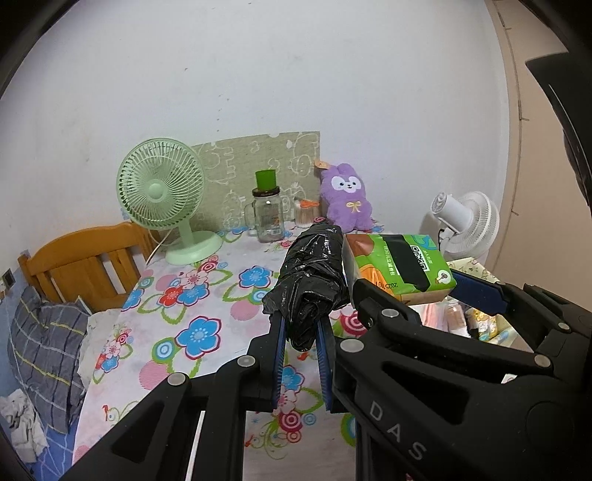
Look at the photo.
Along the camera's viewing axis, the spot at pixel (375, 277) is 13.1 centimeters out.
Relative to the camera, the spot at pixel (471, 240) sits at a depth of 62.9 centimeters.
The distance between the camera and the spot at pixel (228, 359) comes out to 29.9 centimeters.
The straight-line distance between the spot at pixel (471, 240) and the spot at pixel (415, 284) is 73.6 centimeters.
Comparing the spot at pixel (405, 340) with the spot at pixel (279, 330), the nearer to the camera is the spot at pixel (405, 340).
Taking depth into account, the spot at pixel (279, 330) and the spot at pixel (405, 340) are 5.3 centimeters apart.
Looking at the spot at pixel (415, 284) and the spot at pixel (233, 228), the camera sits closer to the spot at pixel (415, 284).
